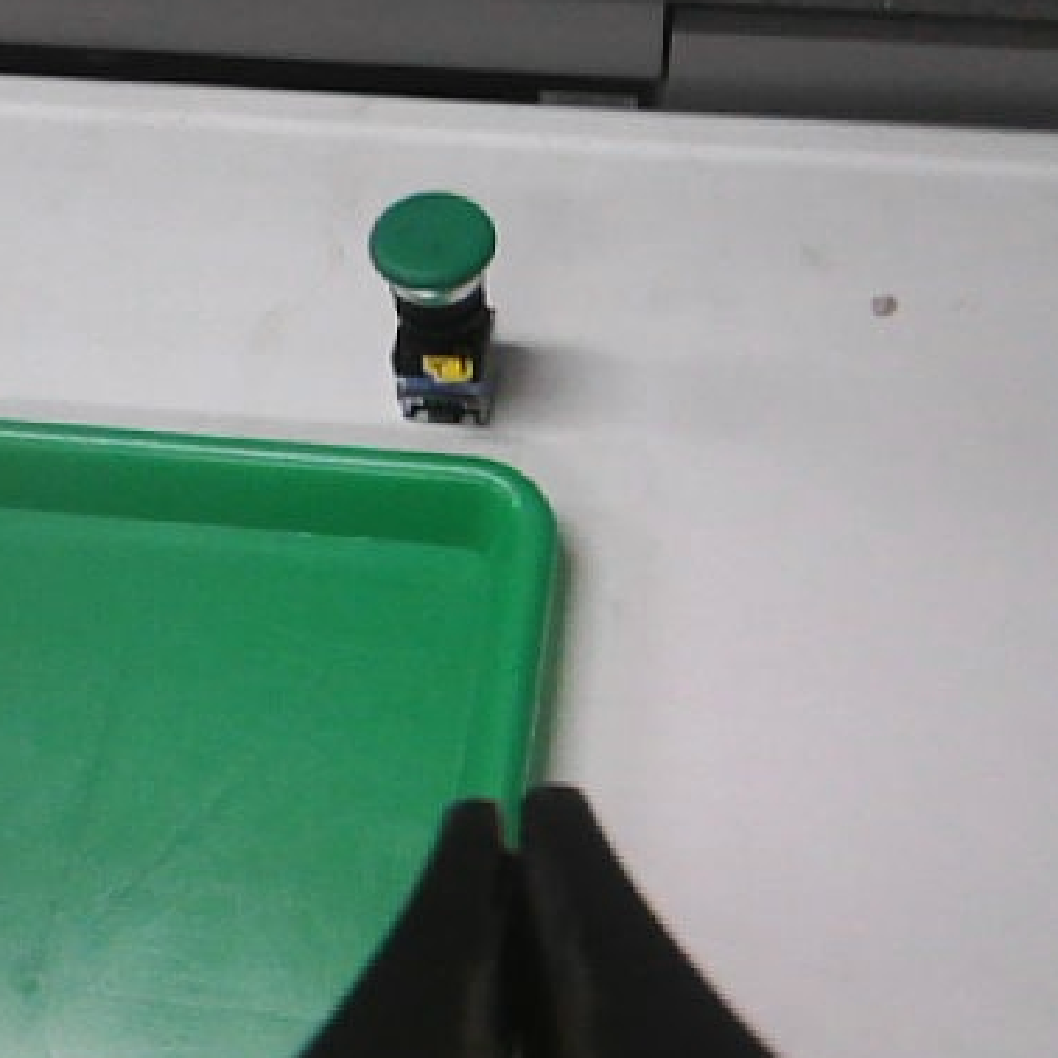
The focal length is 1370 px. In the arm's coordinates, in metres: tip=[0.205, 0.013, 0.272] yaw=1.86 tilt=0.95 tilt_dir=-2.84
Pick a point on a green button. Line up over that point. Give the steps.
Green button: pixel (435, 236)
Going straight down, the gripper lands: below the image
Gap right in the image ~ -0.028 m
Gap up in the image ~ 0.262 m
Image right, in the arm's axes = (cos(yaw), sin(yaw)) = (cos(1.86), sin(1.86)) = (-0.285, 0.958)
Image up, in the arm's axes = (-sin(yaw), cos(yaw)) = (-0.958, -0.285)
Move = gap right * image right + gap up * image up = -0.028 * (-0.285, 0.958) + 0.262 * (-0.958, -0.285) = (-0.243, -0.101) m
Goal = tip + move = (0.205, 0.013) + (-0.243, -0.101) = (-0.038, -0.088) m
Length of the move = sqrt((-0.243)**2 + (-0.101)**2) = 0.263 m
Already lined up (within 0.02 m)? 0.263 >= 0.02, so no
